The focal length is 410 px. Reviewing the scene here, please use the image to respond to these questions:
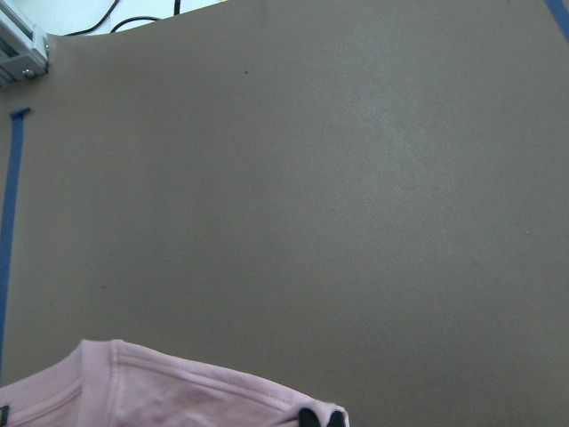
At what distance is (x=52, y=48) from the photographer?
1.157 feet

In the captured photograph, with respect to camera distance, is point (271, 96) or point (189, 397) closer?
point (189, 397)

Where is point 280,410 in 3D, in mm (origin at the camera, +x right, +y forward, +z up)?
(-3, 213, -103)

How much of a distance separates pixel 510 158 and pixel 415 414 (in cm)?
15.6

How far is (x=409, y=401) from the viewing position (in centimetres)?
20.6

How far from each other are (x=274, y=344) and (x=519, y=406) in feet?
0.41

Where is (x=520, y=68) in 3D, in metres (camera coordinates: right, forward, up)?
(0.153, 0.267, 0.094)

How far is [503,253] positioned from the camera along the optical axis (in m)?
0.23

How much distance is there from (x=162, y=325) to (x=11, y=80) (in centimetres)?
25.6

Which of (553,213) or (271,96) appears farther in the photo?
(271,96)

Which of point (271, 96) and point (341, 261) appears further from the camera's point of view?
point (271, 96)

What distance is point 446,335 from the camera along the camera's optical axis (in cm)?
21.5

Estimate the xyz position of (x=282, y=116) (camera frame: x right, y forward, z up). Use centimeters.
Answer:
(-0.2, 28.6, 6.7)

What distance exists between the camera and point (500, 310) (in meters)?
0.21

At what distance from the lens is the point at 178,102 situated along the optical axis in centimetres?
30.6

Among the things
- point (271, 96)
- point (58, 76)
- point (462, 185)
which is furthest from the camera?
point (58, 76)

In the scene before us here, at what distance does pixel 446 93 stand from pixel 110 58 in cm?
26.3

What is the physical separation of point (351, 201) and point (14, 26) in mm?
286

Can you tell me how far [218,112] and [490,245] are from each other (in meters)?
0.20

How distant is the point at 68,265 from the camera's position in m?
0.27

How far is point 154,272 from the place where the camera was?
25.7 cm

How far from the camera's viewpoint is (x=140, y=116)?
0.31 m

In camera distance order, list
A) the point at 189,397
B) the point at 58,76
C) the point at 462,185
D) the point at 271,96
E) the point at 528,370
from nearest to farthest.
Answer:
1. the point at 528,370
2. the point at 189,397
3. the point at 462,185
4. the point at 271,96
5. the point at 58,76
